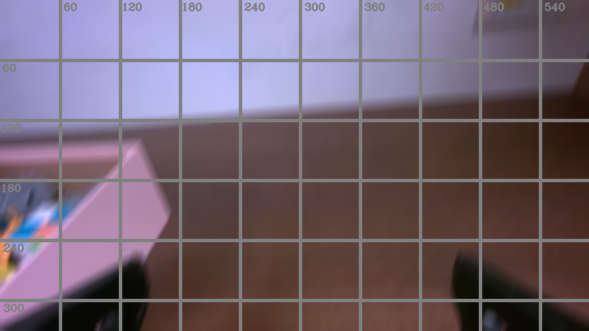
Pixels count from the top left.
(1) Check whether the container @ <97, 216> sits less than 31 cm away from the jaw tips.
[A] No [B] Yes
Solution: [B] Yes
